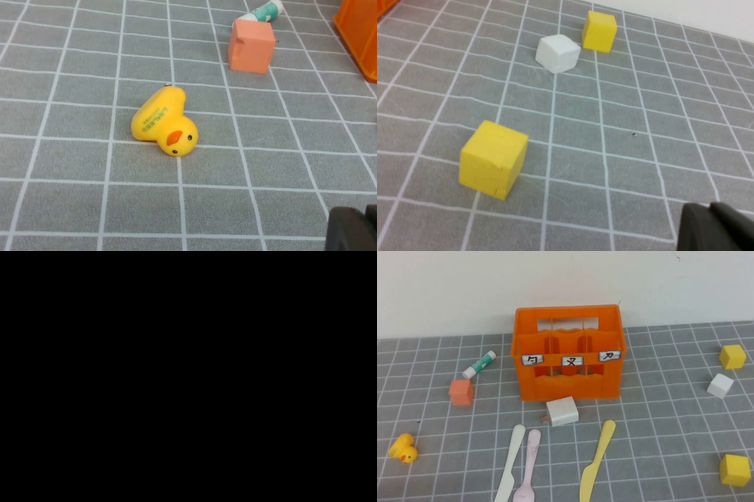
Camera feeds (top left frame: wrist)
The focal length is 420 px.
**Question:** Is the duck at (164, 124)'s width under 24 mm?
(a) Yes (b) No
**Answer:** (b)

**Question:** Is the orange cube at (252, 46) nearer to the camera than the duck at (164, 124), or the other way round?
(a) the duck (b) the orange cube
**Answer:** (a)

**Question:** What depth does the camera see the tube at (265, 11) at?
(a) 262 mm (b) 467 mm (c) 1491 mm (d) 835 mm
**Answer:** (b)

